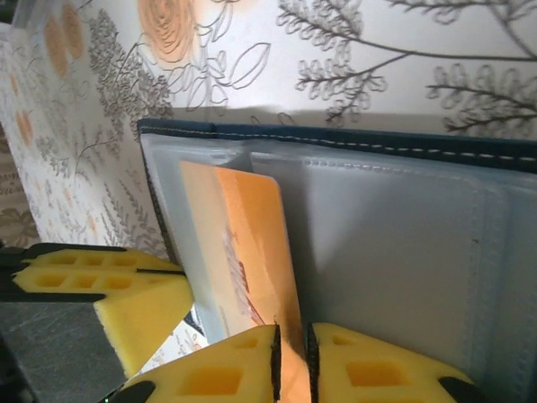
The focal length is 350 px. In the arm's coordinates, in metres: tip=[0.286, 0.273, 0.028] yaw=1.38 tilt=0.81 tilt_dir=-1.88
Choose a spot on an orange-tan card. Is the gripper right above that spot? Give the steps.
Orange-tan card: pixel (237, 210)
Spot straight below the gripper: (297, 337)
Offset right in the image ≈ -0.018 m
Offset up in the image ≈ 0.032 m
Image right, in the arm's axes = (cos(yaw), sin(yaw)) = (cos(1.38), sin(1.38)) = (0.190, 0.982)
Image up, in the arm's axes = (-sin(yaw), cos(yaw)) = (-0.982, 0.190)
Move = offset right × image right + offset up × image up = -0.018 × (0.190, 0.982) + 0.032 × (-0.982, 0.190) = (-0.035, -0.012) m
Target = tip + move = (0.286, 0.273) + (-0.035, -0.012) = (0.251, 0.261) m
Distance to move = √((-0.035)² + (-0.012)²) = 0.037 m
Lined up (within 0.02 m)? 0.037 ≥ 0.02, so no
